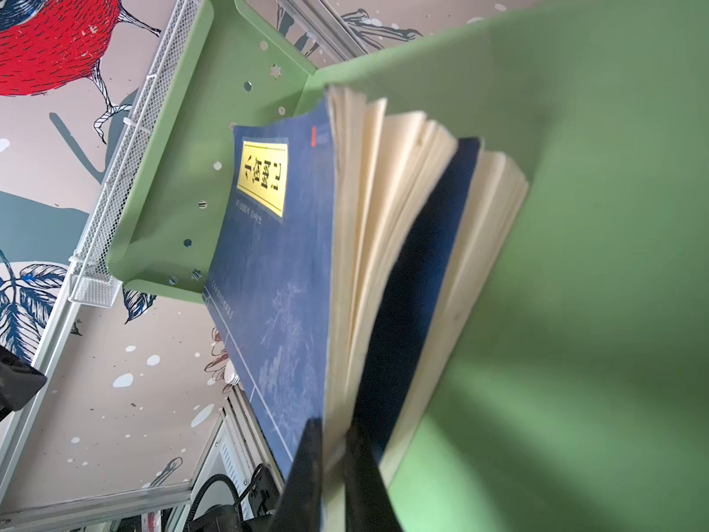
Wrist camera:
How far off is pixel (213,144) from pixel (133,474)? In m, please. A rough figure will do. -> about 0.79 metres
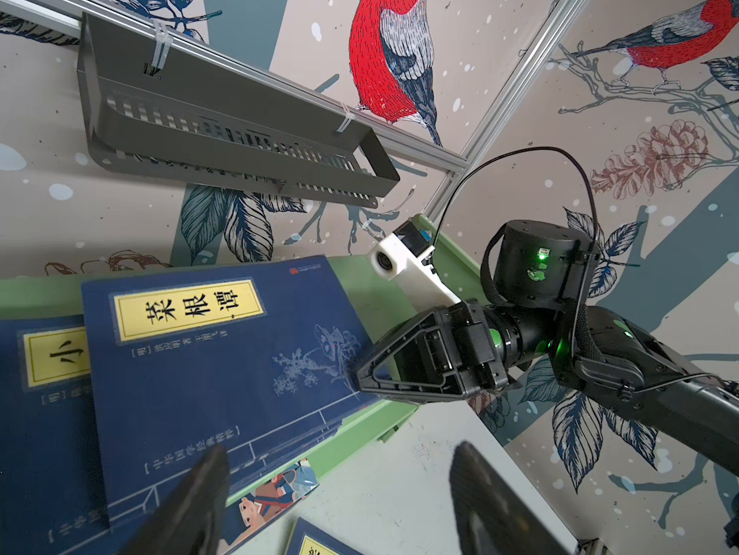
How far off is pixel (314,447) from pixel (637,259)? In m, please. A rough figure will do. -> about 0.72 metres
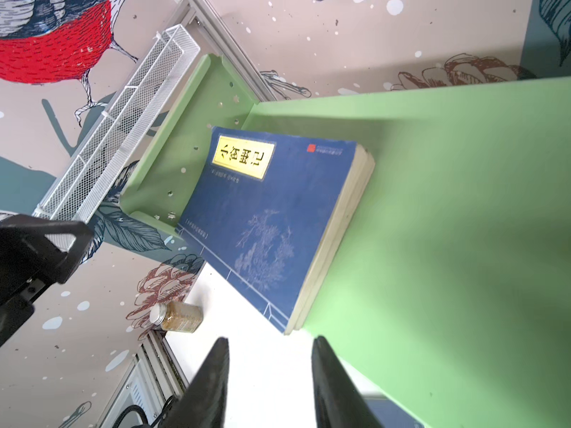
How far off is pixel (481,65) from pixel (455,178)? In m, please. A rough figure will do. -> about 0.35 metres
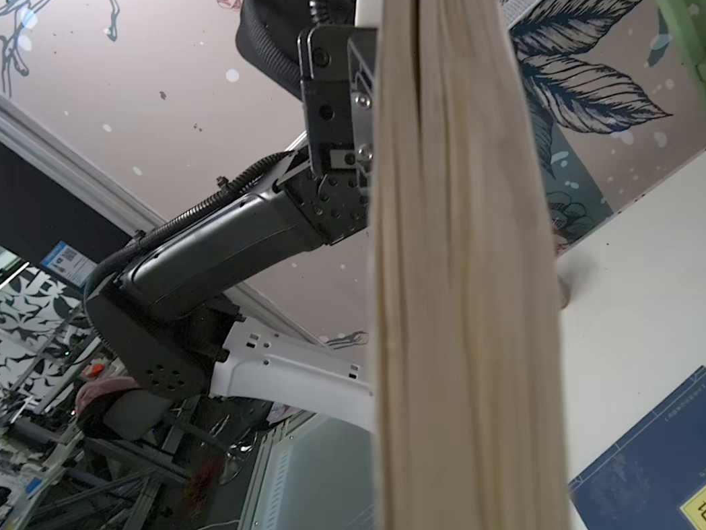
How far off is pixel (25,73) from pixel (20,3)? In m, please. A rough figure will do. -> about 0.08 metres
